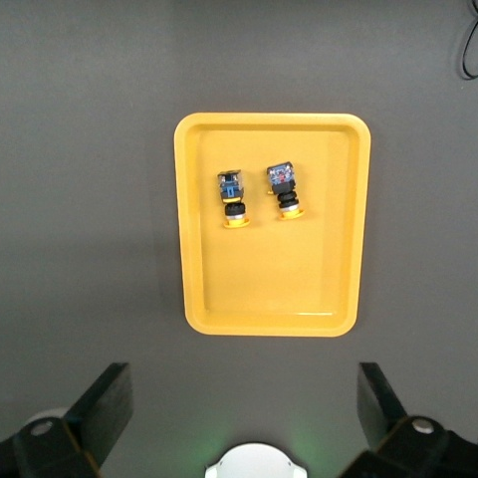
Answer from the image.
Does the yellow tray surpass 0.55 metres in width?
Answer: no
Estimate the camera's range to the yellow tray.
Answer: The yellow tray sits about 0.61 metres away.
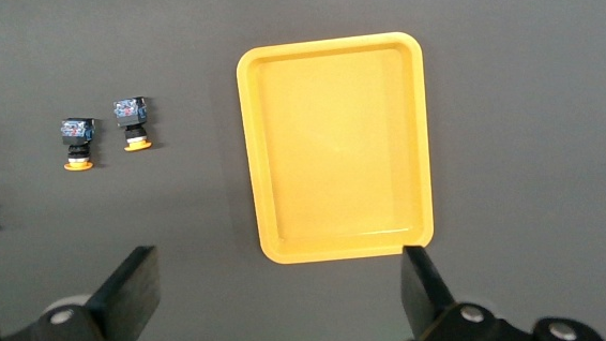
Estimate the camera's range to the yellow tray.
Answer: The yellow tray sits about 0.63 metres away.
